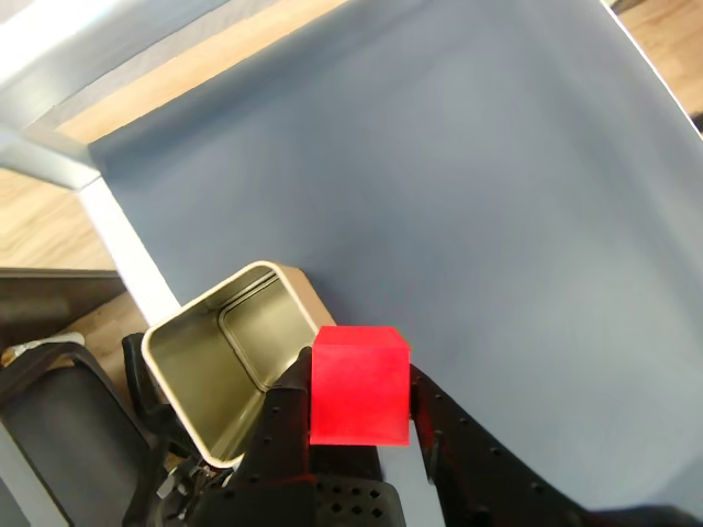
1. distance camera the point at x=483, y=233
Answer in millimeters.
201 millimeters
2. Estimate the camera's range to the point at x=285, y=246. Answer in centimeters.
19.9 centimeters
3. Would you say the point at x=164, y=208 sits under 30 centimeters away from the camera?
yes
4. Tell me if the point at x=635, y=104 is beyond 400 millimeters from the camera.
no
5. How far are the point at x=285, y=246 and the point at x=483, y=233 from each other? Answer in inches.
5.8 inches
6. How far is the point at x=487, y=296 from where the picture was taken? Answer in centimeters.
20.7 centimeters
